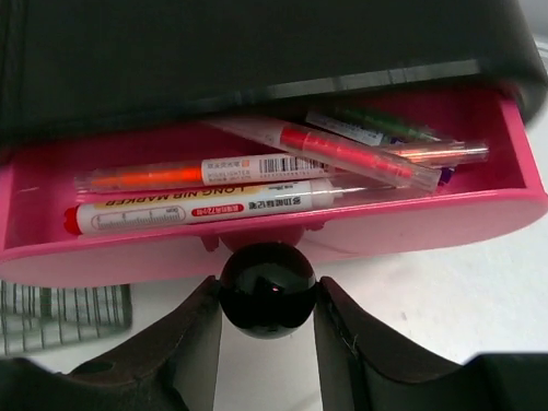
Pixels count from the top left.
### Measure the spot at pixel x=217, y=234 to the spot at pixel x=144, y=293, straight line. I need it in inches. Round it. Reply in plain English.
7 inches

### For this image, is the camera closer to the spot at pixel x=83, y=7 or not, when compared with the spot at pixel x=144, y=293?
Yes.

### Estimate the camera's range to the spot at pixel x=386, y=305. I need it in inches. Round it. Reply in plain English.
Depth: 11 inches.

### Measure the straight-line distance from the spot at pixel x=403, y=298 to the spot at pixel x=274, y=68. I need it in inches. Round it. Reply in plain English.
8 inches or so.

### For this image, determine the depth of the spot at pixel x=217, y=234. I need it in inches. Round it. Reply in plain English.
It's about 5 inches away.

### Estimate depth: the spot at pixel x=403, y=298. I need it in inches. Round it. Reply in plain English.
About 11 inches from the camera.

### How far would I have to move to get from the spot at pixel x=386, y=305 to the spot at pixel x=83, y=7 in a straight line in inches? Round it. Reply in plain English.
Around 9 inches, point to point.

